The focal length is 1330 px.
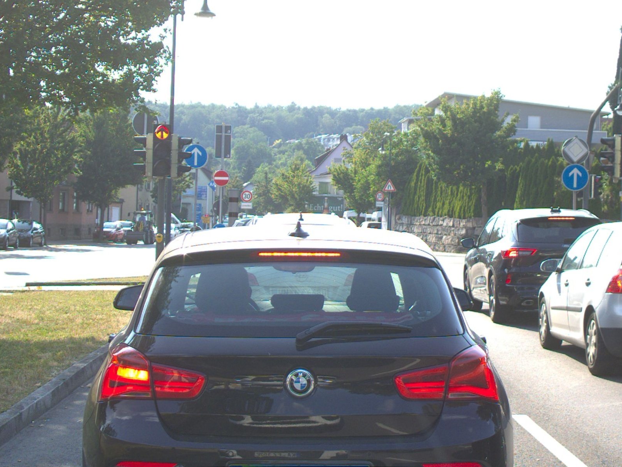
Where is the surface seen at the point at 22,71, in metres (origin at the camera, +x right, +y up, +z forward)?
(-3.68, 2.05, 16.93)

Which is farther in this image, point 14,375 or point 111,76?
point 111,76

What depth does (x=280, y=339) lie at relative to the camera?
499 cm

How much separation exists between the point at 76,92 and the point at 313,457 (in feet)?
50.7

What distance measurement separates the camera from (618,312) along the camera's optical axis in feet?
40.2

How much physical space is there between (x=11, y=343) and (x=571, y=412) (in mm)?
6424

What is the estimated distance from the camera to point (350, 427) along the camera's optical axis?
16.0ft

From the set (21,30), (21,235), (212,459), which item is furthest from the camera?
(21,235)

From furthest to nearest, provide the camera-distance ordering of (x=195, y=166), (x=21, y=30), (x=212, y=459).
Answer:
(x=195, y=166) > (x=21, y=30) > (x=212, y=459)

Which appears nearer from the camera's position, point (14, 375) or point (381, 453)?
point (381, 453)

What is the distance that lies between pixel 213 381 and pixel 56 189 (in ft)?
242

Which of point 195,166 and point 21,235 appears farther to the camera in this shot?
point 21,235

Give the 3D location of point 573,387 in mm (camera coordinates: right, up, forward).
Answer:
(2334, -1359, 11855)

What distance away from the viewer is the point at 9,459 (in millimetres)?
8158

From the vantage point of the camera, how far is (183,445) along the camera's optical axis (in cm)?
486

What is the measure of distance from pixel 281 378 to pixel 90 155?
7503 centimetres

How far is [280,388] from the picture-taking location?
4.87 meters

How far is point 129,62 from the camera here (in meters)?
16.5

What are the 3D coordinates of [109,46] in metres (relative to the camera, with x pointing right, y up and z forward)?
(-2.40, 2.21, 15.82)

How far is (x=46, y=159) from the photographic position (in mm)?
75909

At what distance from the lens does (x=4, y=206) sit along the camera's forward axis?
3091 inches

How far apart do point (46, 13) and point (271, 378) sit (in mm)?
11197

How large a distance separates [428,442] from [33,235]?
68.4 m
